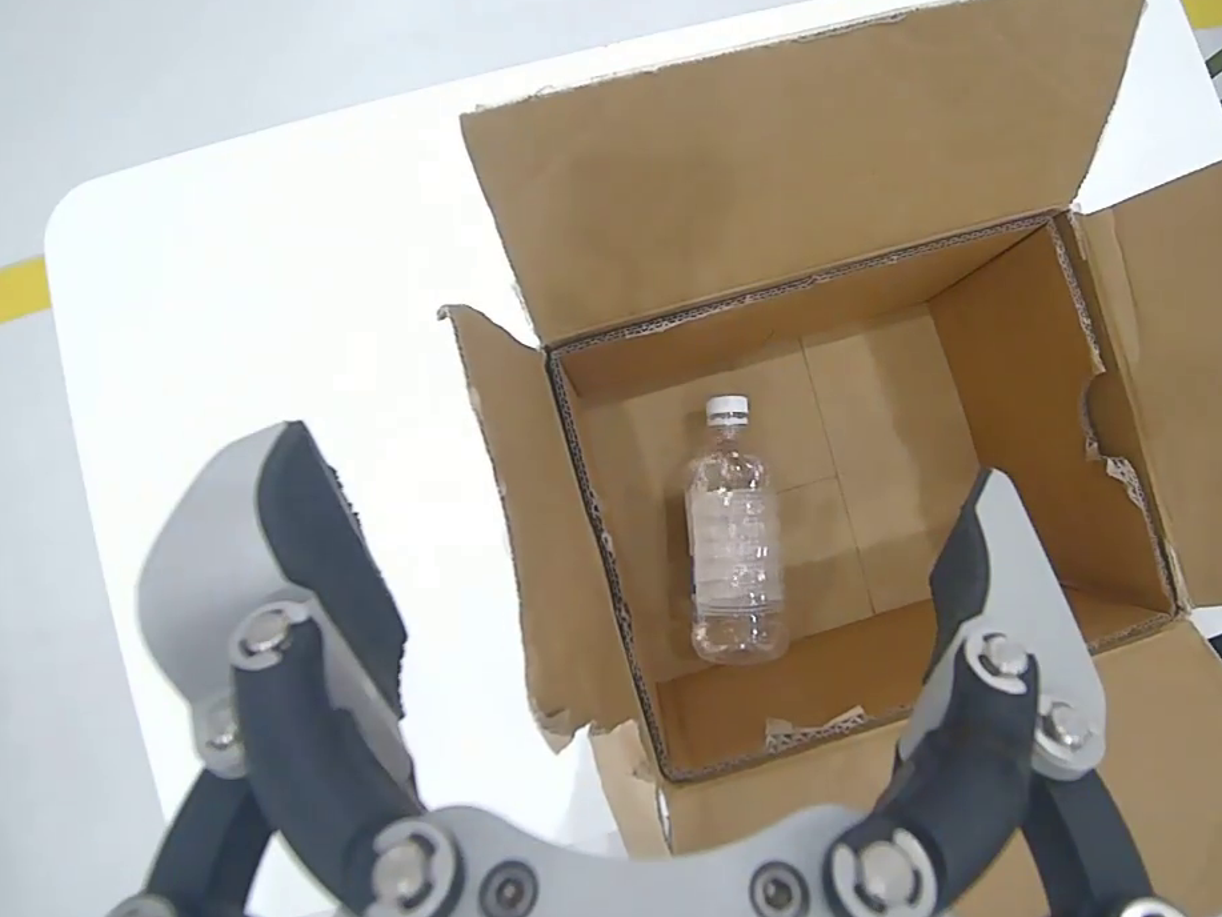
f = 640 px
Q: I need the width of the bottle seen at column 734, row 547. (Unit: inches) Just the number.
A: 2.5
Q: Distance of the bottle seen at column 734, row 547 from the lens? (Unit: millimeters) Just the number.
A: 431
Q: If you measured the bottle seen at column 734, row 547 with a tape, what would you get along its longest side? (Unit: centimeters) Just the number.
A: 18.4
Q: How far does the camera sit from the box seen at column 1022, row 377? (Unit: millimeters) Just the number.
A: 422
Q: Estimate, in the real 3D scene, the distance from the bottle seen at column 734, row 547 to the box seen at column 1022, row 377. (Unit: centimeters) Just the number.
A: 22.4
